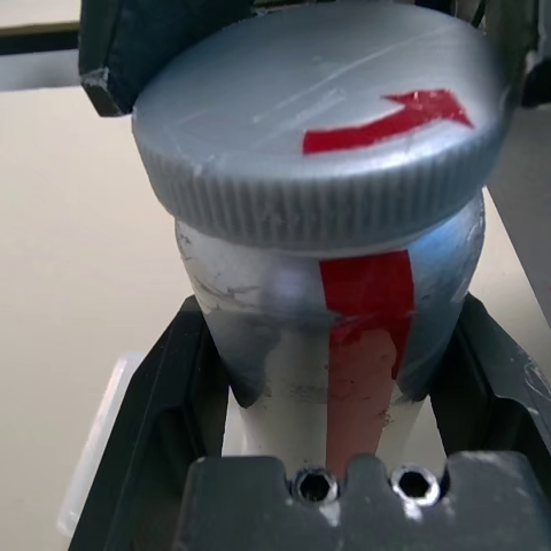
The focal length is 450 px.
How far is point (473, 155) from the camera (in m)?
0.061
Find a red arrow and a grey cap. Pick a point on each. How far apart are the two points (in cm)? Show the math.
Red arrow: pixel (424, 106), depth: about 6.3 cm
Grey cap: pixel (321, 126), depth: about 6.3 cm
Gap across the image: about 1.5 cm
Depth gap = 6.3 - 6.3 = 0.0 cm
Total distance = sqrt(gap across the image^2 + depth gap^2) = sqrt(1.5^2 + 0.0^2) = 1.5 cm
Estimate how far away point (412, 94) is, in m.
0.065
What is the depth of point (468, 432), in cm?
9.2
